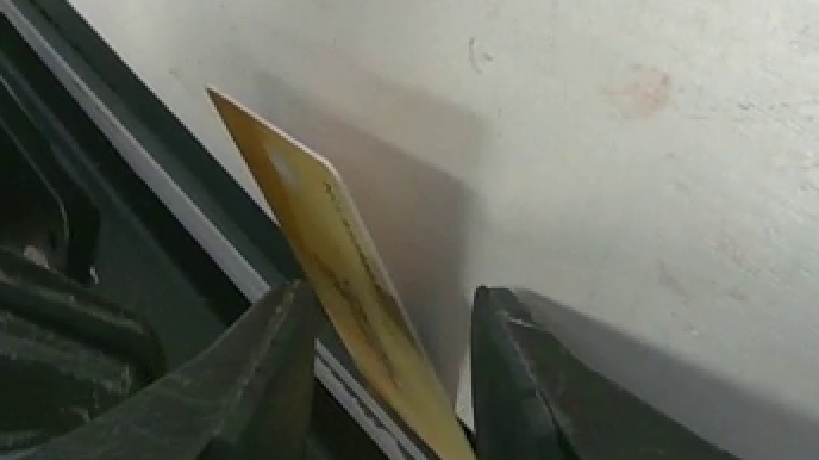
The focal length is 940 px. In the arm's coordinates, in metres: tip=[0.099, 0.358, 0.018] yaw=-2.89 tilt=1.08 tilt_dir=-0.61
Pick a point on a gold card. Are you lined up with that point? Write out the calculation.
Gold card: at (308, 199)
Where the gripper would land if lowered straight down: (461, 289)
Gap right in the picture ≈ -0.017 m
Gap up in the picture ≈ 0.016 m
Picture right, in the arm's axes = (cos(yaw), sin(yaw)) = (cos(-2.89), sin(-2.89)) = (-0.969, -0.249)
Picture up, in the arm's axes = (-sin(yaw), cos(yaw)) = (0.249, -0.969)
Move = gap right · picture right + gap up · picture up = -0.017 · (-0.969, -0.249) + 0.016 · (0.249, -0.969) = (0.020, -0.011) m
Target = tip + move = (0.099, 0.358) + (0.020, -0.011) = (0.119, 0.347) m
Length of the move = √(0.020² + (-0.011)²) = 0.023 m
Lined up (within 0.02 m)? 0.023 ≥ 0.02, so no
